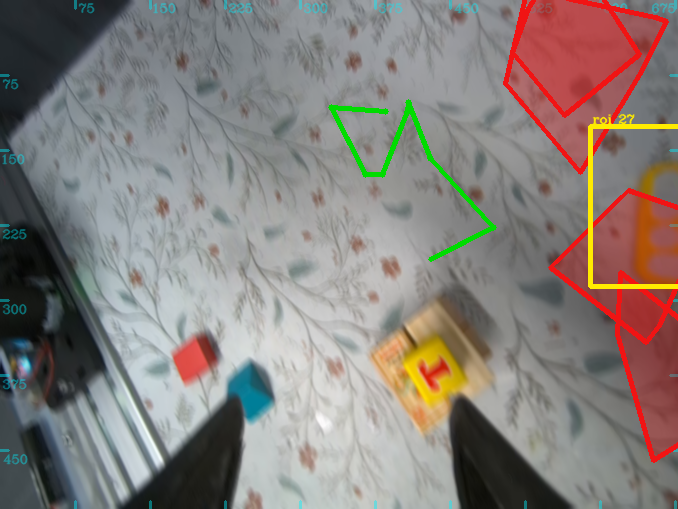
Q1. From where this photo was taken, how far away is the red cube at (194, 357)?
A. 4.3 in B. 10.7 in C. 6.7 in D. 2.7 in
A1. B

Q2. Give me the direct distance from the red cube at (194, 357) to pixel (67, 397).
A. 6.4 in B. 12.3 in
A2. A

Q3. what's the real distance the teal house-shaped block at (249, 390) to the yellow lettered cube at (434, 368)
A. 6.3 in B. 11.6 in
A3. A

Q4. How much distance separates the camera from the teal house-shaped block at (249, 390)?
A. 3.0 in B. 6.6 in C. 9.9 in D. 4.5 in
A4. C

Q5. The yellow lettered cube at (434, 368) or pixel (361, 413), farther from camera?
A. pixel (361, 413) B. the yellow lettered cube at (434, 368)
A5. A

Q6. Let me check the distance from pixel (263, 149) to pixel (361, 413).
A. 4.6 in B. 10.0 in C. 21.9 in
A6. B

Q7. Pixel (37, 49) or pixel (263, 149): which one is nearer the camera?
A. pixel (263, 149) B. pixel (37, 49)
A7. A

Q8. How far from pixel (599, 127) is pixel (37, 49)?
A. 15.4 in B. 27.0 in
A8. B

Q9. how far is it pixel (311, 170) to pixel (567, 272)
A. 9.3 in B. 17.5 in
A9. A

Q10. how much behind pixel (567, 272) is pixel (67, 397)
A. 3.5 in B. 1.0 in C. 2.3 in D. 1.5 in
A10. A

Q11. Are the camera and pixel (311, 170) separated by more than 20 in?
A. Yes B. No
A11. B

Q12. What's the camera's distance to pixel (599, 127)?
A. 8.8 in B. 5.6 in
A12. A

